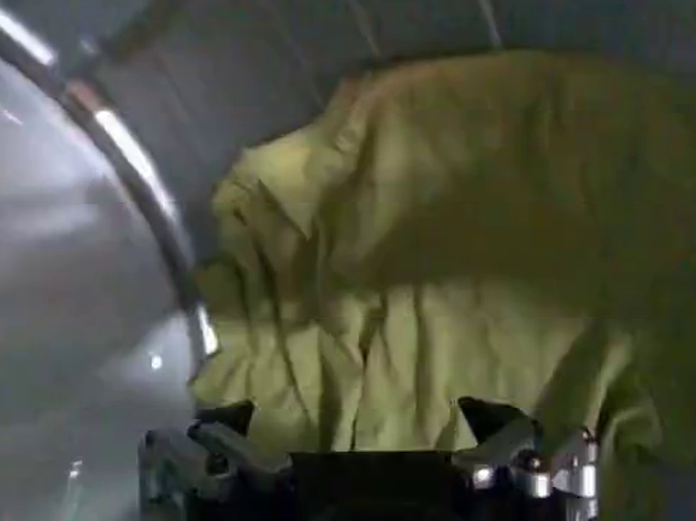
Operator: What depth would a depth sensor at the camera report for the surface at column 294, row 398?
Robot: 222 mm.
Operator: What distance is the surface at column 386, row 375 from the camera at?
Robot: 217 mm.
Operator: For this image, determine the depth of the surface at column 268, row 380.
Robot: 224 mm.
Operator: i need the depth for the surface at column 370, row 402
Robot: 218 mm.
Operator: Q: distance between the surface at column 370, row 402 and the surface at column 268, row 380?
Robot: 50 mm.
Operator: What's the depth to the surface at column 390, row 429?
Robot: 218 mm.
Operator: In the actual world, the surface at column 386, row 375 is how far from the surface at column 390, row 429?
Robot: 26 mm.
